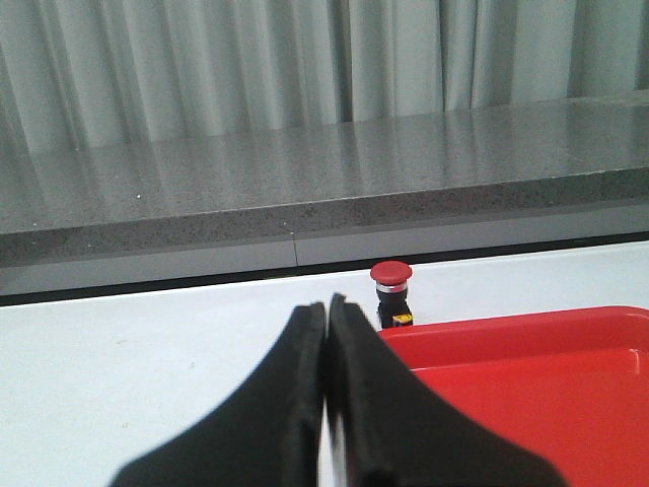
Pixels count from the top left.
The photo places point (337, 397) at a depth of 98 mm.
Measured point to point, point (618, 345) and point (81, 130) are 1136 mm apart.
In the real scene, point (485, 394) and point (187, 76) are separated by 982 mm, point to point.
